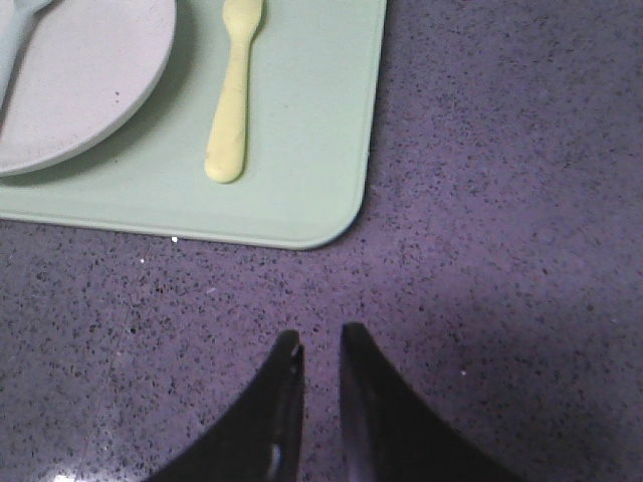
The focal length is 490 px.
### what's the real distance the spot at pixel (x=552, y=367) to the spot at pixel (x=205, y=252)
Around 0.187 meters

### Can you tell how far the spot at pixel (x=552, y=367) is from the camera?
Around 0.241 meters

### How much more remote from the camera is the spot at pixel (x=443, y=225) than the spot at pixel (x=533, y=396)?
Around 0.037 meters

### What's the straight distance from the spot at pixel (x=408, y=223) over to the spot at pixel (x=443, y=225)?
Around 0.019 meters

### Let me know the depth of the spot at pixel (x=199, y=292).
Around 0.267 meters

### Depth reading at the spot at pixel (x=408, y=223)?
Around 0.274 meters

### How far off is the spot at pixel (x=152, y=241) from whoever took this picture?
Around 0.281 meters

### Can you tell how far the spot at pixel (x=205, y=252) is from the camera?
Around 0.276 meters

